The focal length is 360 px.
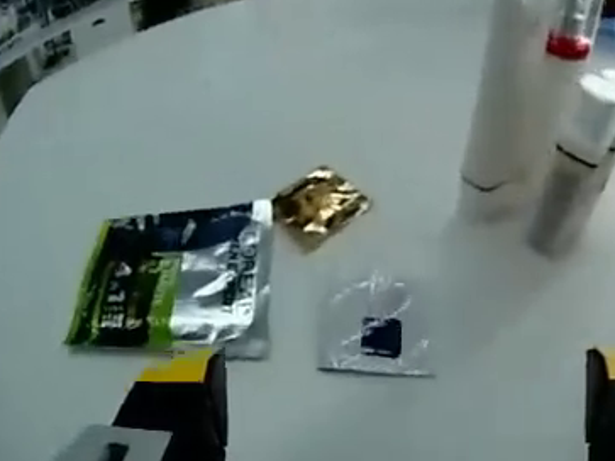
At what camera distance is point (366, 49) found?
1.554 ft

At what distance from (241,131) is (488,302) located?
10.89 inches

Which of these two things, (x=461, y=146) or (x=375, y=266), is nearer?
(x=375, y=266)

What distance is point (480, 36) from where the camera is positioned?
504 millimetres

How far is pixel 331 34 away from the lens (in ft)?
1.75

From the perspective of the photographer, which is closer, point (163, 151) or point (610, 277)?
point (610, 277)

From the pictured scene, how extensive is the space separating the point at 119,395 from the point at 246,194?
0.18 metres

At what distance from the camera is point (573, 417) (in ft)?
0.43

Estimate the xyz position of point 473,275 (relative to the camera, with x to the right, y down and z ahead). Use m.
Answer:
(0.102, 0.030, 0.206)

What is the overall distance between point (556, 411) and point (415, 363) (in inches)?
3.27

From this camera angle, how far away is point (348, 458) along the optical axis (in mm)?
149

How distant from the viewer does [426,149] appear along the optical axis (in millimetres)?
295

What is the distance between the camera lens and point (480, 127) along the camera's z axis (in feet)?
0.60

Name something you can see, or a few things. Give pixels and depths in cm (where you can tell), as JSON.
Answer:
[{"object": "clear packet", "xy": [376, 327]}, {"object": "gold packet", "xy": [321, 202], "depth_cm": 26.5}, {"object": "white round table", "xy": [329, 73], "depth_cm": 42.1}, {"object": "tall white tube", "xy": [507, 65], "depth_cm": 14.7}, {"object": "red band", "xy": [568, 48]}]

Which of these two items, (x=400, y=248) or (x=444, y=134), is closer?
(x=400, y=248)

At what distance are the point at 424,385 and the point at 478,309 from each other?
0.191 feet

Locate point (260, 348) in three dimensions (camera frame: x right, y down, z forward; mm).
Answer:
(-29, 66, 196)

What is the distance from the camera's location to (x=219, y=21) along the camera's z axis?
2.334ft
